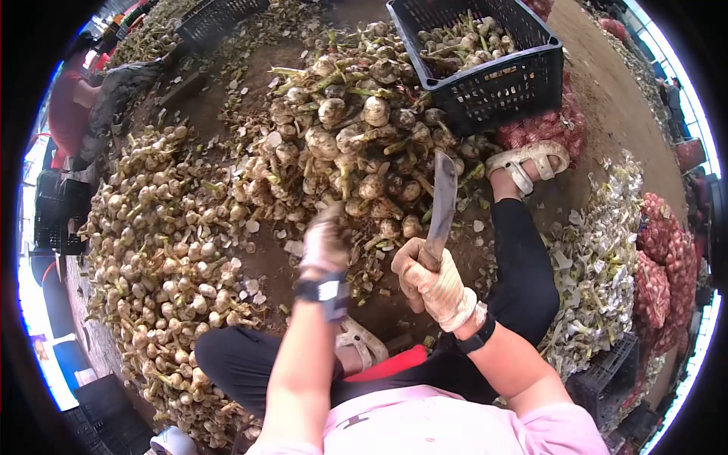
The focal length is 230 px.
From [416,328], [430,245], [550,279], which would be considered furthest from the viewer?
[416,328]

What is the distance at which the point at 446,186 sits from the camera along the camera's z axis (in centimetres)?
20.1

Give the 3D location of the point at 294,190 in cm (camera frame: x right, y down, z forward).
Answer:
(-18.4, -11.2, 52.5)

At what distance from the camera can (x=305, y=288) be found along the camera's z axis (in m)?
0.326

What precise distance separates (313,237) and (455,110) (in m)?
0.387

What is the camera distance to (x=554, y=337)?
57.1cm

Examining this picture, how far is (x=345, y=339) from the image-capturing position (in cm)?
52.9

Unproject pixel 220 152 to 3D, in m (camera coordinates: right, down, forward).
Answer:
(-0.517, -0.291, 0.637)

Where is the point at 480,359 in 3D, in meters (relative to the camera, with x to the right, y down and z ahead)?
(0.152, 0.171, 0.267)

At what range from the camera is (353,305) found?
610 millimetres

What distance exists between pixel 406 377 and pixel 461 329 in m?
0.174

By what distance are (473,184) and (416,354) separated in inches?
18.74

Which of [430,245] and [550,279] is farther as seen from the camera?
[550,279]

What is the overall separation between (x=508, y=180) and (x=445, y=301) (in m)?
0.415

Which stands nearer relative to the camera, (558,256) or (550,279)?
(550,279)

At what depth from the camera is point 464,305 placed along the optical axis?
0.259 m

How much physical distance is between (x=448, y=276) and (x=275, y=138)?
1.476 feet

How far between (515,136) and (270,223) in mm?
705

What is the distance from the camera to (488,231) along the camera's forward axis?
60.7 cm

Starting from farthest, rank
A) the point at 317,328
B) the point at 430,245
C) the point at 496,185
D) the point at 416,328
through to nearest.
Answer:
the point at 416,328 → the point at 496,185 → the point at 317,328 → the point at 430,245

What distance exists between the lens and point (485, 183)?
2.053ft

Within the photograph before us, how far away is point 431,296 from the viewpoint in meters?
0.251

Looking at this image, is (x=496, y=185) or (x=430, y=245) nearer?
(x=430, y=245)
